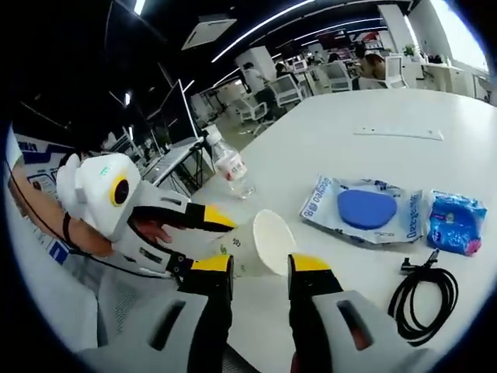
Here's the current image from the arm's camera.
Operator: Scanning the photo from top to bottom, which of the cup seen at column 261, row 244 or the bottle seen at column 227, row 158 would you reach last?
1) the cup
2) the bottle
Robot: 1
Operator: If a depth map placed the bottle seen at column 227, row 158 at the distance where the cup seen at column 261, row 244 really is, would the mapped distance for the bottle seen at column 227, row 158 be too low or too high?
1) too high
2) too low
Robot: 2
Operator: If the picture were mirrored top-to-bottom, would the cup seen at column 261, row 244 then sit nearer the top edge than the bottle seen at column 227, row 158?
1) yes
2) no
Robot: 1
